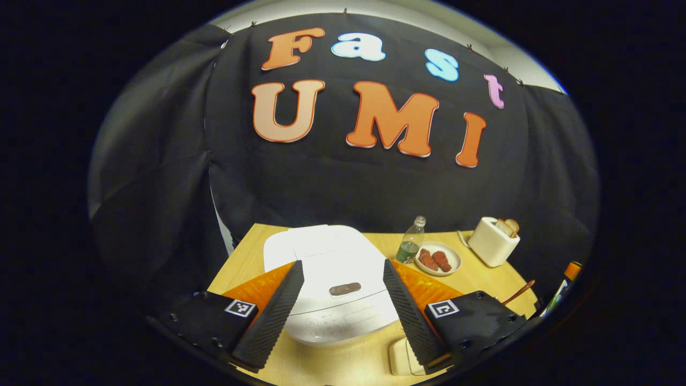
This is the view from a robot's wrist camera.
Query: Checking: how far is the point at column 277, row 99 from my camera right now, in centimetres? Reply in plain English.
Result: It's 54.7 centimeters away.
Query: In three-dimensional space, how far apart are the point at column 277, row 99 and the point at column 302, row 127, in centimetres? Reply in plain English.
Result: Roughly 17.8 centimeters.
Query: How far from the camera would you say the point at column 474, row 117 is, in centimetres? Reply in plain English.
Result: The camera is 55.2 centimeters from the point at column 474, row 117.
